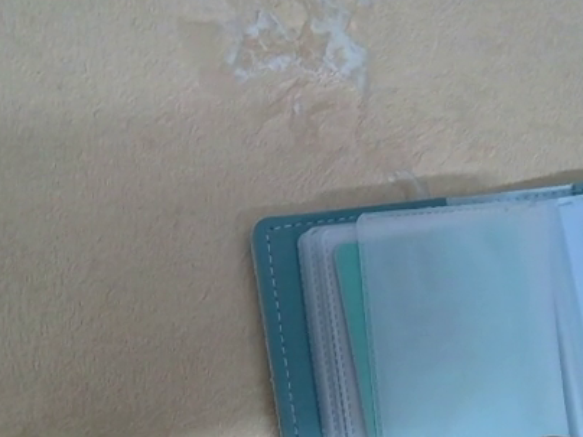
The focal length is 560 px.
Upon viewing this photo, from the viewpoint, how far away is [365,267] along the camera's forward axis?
0.473 feet

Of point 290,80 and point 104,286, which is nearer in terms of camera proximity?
point 104,286

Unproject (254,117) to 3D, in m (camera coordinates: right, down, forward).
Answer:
(-0.010, -0.027, 0.156)

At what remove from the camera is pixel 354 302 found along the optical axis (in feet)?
0.467

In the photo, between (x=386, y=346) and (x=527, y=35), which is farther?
(x=527, y=35)

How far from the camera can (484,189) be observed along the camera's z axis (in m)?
0.174

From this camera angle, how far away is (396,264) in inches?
5.74

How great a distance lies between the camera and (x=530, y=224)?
16.2cm

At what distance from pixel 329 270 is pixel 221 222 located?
0.031m

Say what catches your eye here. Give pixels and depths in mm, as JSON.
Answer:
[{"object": "pale green strip", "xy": [347, 310], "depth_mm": 142}]

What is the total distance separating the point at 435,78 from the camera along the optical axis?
0.574 feet

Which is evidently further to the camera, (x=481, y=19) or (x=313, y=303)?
(x=481, y=19)

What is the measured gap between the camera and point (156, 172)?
0.477 ft

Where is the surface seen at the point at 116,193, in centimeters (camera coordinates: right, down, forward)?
(-4.4, -0.6, 14.2)

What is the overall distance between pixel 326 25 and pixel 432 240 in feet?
0.226

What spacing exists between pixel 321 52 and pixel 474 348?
0.304 feet

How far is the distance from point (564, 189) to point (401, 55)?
0.064 m

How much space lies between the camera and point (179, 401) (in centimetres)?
13.8
